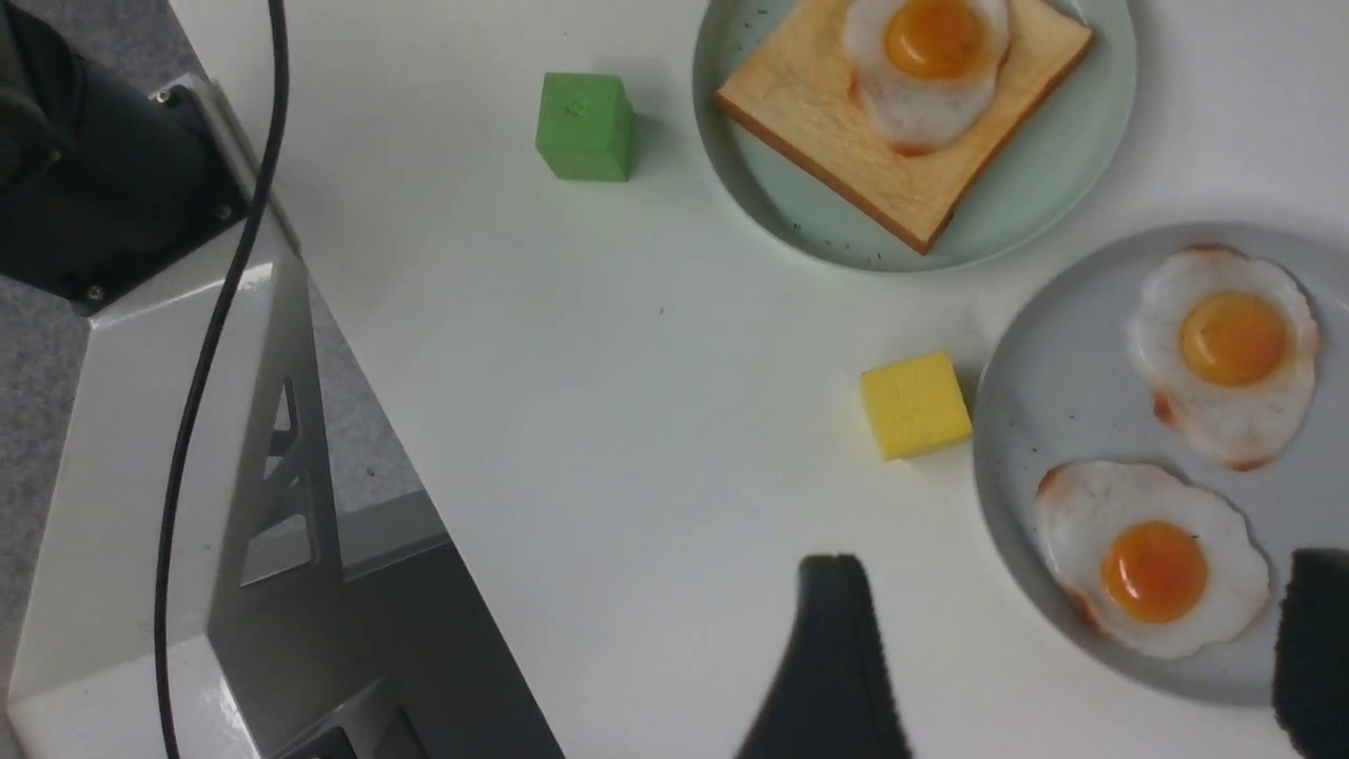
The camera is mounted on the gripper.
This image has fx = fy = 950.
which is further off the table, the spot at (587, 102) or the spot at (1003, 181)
It's the spot at (587, 102).

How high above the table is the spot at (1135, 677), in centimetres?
Its height is 1.7 cm.

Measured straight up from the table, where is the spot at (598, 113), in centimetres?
It's 3.6 cm up.

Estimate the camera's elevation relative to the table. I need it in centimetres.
It's 41.0 cm up.

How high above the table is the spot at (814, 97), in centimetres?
Its height is 2.1 cm.

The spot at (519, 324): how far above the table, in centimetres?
It's 0.0 cm up.

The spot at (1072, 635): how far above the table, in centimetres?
It's 1.6 cm up.

